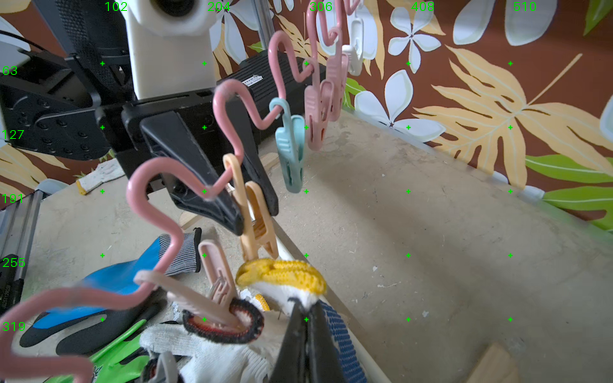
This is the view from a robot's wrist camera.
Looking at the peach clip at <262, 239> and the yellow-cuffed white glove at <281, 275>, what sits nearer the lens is the yellow-cuffed white glove.
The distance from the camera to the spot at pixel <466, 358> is 22.4 cm.
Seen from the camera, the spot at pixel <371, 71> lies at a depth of 46.2 cm.
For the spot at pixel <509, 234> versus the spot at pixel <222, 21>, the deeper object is the spot at pixel <222, 21>.
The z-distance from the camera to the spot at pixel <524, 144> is 31.6 cm.
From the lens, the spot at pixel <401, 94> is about 43.4 cm away.
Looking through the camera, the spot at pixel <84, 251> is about 40.0 cm away.
